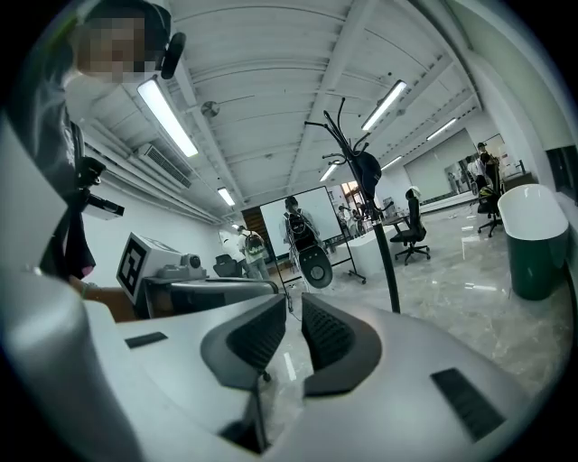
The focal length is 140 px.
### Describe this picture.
A fisheye view past a gripper's dark jaws shows a bright indoor room with a shiny floor, office chairs, a coat rack, a white and green tub, and several people.

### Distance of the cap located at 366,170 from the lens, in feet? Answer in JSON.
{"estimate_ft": 2.1}

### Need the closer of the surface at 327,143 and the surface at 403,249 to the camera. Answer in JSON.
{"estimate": "surface at 403,249"}

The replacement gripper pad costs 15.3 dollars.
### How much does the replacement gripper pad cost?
15.3 dollars

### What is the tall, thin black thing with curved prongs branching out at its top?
It looks like a coat rack.

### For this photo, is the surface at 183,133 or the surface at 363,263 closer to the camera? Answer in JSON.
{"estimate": "surface at 183,133"}

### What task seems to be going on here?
Unclear; the gripper isn't holding anything

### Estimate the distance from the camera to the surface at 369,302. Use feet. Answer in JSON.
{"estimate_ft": 4.6}

